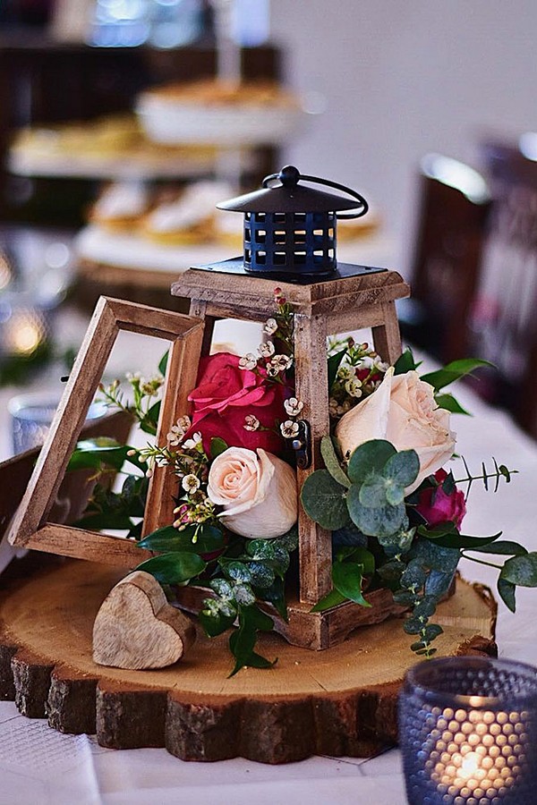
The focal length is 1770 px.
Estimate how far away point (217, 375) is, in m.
1.009
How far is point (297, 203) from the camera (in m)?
0.999
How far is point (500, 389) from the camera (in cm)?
211.9
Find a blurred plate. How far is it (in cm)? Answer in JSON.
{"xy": [216, 122], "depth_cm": 256.9}
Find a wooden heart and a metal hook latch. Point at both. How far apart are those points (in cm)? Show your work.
Wooden heart: at (140, 626), depth ≈ 95.7 cm
Metal hook latch: at (302, 444), depth ≈ 97.7 cm
Difference in the image plane ≈ 13.2 cm
Depth difference = 97.7 − 95.7 = 2.0 cm
Distance = √(difference in the image plane² + depth difference²) = √(13.2² + 2.0²) = 13.4 cm
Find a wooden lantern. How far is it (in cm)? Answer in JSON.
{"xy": [191, 339], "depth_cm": 102.1}
